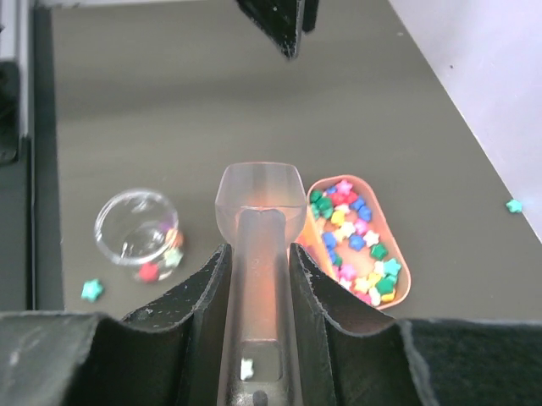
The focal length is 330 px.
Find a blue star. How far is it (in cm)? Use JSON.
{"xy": [93, 288], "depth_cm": 40.7}
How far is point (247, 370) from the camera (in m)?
0.103
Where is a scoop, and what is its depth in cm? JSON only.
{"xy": [262, 228], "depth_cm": 16.7}
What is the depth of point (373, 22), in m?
0.716
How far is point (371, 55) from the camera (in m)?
0.669
